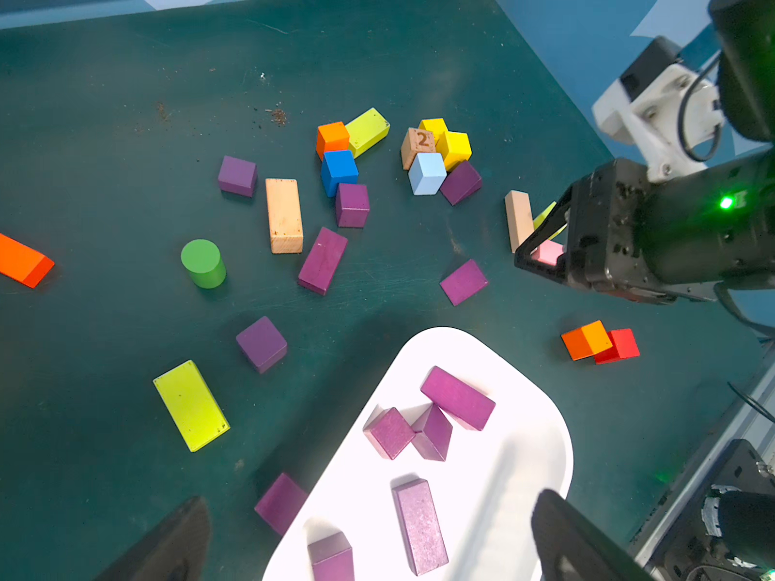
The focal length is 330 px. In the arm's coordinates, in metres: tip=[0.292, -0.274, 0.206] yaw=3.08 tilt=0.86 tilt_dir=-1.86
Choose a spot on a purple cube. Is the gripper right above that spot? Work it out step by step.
Purple cube: pixel (325, 255)
Going straight down, the gripper lands at: (311, 464)
Offset right in the picture ≈ 0.002 m
Offset up in the picture ≈ 0.170 m
Picture right, in the arm's axes = (cos(yaw), sin(yaw)) = (cos(3.08), sin(3.08)) = (-0.998, 0.062)
Picture up, in the arm's axes = (-sin(yaw), cos(yaw)) = (-0.062, -0.998)
Move = offset right × picture right + offset up × picture up = 0.002 × (-0.998, 0.062) + 0.170 × (-0.062, -0.998) = (-0.013, -0.170) m
Goal = tip + move = (0.292, -0.274) + (-0.013, -0.170) = (0.279, -0.444) m
Length of the move = √((-0.013)² + (-0.170)²) = 0.170 m
Lined up (within 0.02 m)? 0.170 ≥ 0.02, so no
